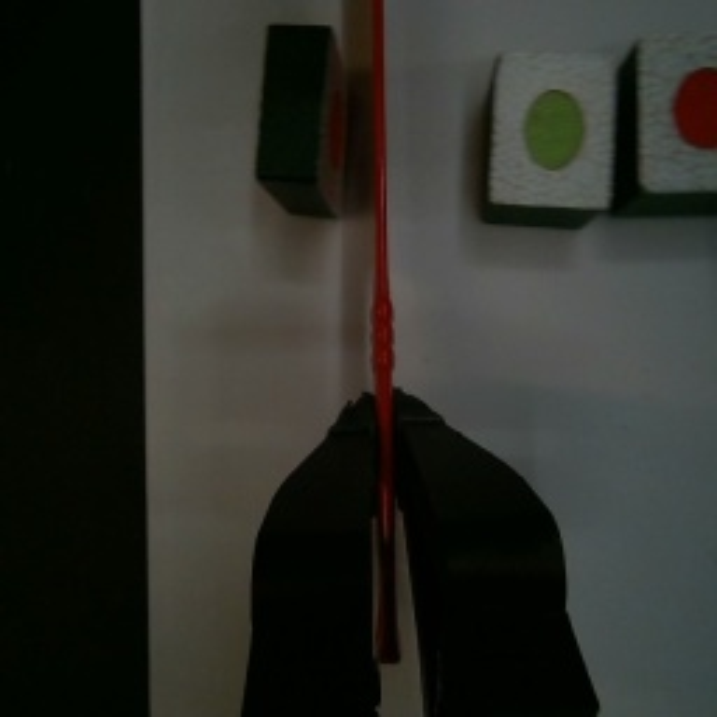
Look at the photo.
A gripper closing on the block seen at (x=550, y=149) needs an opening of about 1.3 inches.
